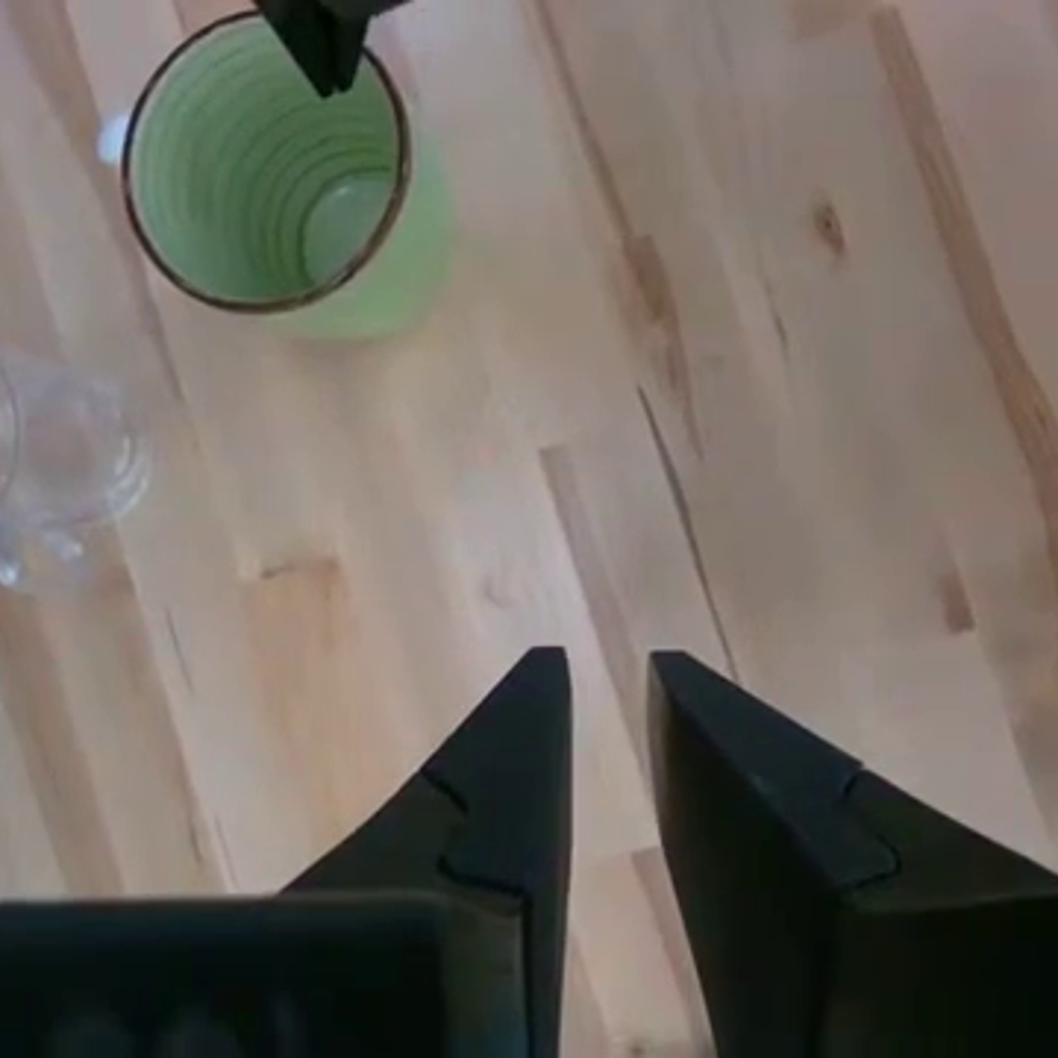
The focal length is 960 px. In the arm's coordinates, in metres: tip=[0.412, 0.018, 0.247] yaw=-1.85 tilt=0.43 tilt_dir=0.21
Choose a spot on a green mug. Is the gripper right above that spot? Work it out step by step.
Green mug: at (286, 189)
Going straight down, the gripper lands at: (706, 588)
Error right in the image ≈ -0.145 m
Error up in the image ≈ 0.142 m
Image right, in the arm's axes = (cos(yaw), sin(yaw)) = (cos(-1.85), sin(-1.85)) = (-0.276, -0.961)
Image up, in the arm's axes = (-sin(yaw), cos(yaw)) = (0.961, -0.276)
Move = error right * image right + error up * image up = -0.145 * (-0.276, -0.961) + 0.142 * (0.961, -0.276) = (0.176, 0.100) m
Target = tip + move = (0.412, 0.018) + (0.176, 0.100) = (0.588, 0.118) m
Distance to move = sqrt(0.176^2 + 0.100^2) = 0.202 m
Lined up (within 0.02 m)? 0.202 >= 0.02, so no
